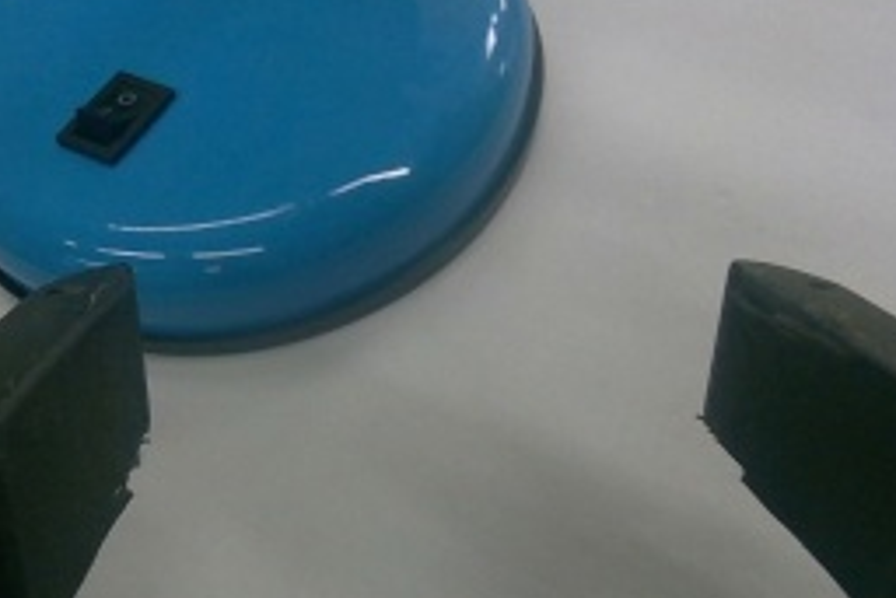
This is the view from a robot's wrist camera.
Question: Estimate the black rocker switch's real width, not how big it looks in the image. (in millimeters) Format: JSON
Answer: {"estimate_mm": 20}

Question: depth from camera for the black rocker switch
(in millimeters) Format: JSON
Answer: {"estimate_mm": 152}

